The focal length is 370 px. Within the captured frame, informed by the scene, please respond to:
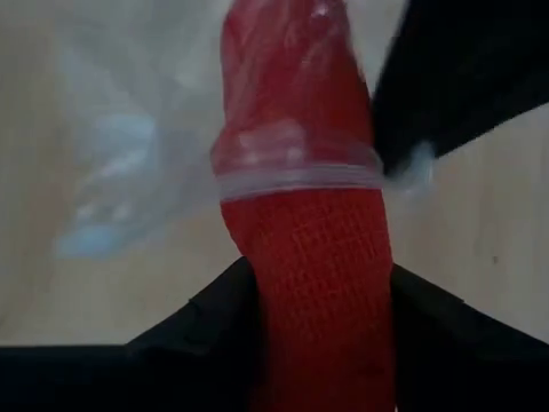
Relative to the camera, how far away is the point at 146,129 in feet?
0.787

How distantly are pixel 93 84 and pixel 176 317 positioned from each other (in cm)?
22.4

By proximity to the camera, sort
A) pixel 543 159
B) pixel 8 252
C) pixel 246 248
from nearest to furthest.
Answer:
pixel 246 248 → pixel 8 252 → pixel 543 159

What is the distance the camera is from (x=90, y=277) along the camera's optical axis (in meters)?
0.224

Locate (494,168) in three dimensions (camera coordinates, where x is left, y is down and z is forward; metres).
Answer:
(-0.151, -0.026, 0.252)

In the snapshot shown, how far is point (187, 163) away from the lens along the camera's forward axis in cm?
23.8

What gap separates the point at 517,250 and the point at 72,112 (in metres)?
0.306

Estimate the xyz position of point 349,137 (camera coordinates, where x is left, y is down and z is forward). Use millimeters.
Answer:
(-19, -17, 94)

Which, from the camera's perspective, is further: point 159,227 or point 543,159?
point 543,159

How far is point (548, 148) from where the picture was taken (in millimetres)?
257

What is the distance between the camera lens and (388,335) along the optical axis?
85 millimetres

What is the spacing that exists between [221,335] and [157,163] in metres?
0.193

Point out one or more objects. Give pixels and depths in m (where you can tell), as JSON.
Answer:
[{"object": "clear zip bag", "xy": [114, 149]}, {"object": "bandage", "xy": [302, 252], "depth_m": 0.087}]

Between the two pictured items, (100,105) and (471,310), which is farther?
(100,105)

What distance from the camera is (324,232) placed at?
8.7 cm

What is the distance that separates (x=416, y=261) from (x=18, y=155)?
261mm

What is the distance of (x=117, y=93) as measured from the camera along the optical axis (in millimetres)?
242

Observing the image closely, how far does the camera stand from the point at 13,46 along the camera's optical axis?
243 mm
